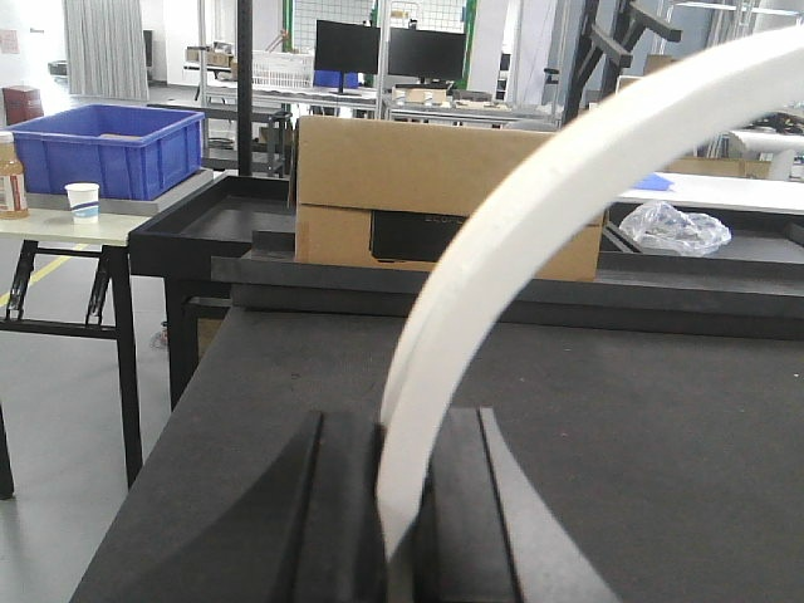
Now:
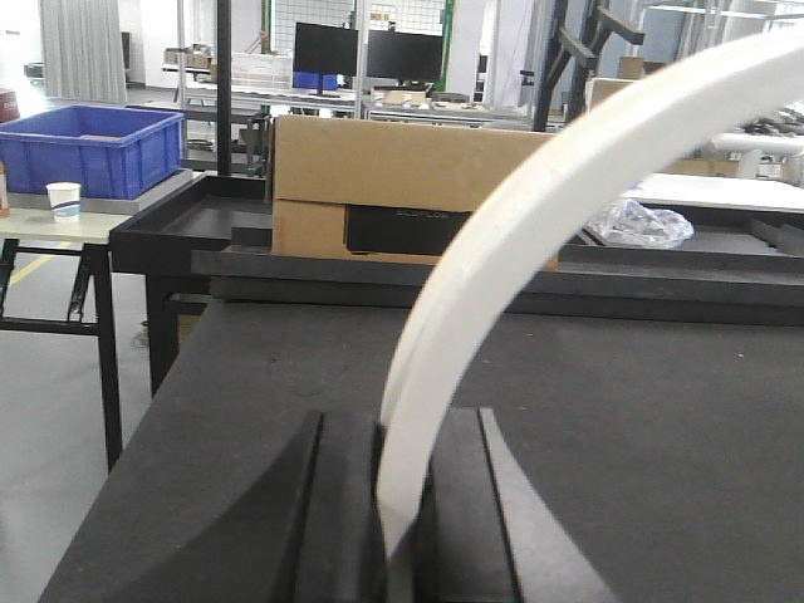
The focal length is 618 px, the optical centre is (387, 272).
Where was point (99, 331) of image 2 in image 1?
[118, 334]
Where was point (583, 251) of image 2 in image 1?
[620, 259]
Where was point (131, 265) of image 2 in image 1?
[150, 268]
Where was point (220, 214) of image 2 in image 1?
[241, 215]
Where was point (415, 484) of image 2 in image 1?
moved
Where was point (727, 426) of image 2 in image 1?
[785, 454]
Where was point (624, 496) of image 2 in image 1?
[680, 535]
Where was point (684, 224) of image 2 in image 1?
[720, 229]
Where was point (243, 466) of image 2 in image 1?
hidden
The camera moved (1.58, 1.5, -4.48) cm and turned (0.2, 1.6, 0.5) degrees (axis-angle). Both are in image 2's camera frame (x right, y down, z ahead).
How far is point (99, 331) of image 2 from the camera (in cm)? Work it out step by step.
In image 1: (118, 334)
Lens distortion: small
Corrected for the turn = (118, 334) rotated by (-0.2, -1.6, -0.5) degrees = (98, 339)
Parallax in y = 339 - 331 = 8 px, too small to triangulate
Depth by eye: about 139.6 cm
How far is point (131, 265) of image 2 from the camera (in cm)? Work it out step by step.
In image 1: (150, 268)
Lens distortion: small
Corrected for the turn = (150, 268) rotated by (-0.2, -1.6, -0.5) degrees = (130, 272)
Parallax in y = 272 - 265 = 7 px, too small to triangulate
Depth by eye: about 129.5 cm
